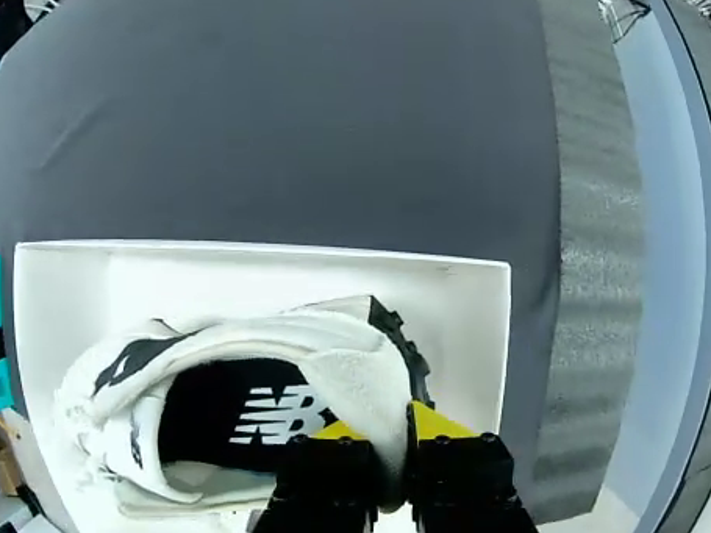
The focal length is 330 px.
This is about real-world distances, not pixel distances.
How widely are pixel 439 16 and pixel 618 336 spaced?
0.414 metres

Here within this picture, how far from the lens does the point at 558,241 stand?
0.275 meters

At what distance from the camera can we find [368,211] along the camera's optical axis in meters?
0.289

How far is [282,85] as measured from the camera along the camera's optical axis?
298 millimetres

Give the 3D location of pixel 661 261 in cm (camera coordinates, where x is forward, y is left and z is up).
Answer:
(26.7, -36.2, 1.0)

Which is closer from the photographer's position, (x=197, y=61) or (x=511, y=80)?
(x=511, y=80)

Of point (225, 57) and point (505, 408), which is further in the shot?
point (225, 57)

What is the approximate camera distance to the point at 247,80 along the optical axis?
301 mm

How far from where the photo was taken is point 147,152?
30.8 centimetres

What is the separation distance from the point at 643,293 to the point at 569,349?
0.121 m

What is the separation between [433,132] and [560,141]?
138 mm

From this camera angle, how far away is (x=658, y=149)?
0.271 meters

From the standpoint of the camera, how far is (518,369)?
27.6cm

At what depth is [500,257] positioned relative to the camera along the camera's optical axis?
280 mm

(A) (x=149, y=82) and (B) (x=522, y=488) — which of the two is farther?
(A) (x=149, y=82)

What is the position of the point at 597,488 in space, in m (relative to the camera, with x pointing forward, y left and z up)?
(0.265, -0.302, -0.288)

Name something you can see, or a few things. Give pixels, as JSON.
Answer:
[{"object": "shoe", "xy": [213, 397]}]

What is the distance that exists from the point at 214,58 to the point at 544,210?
15.68 inches
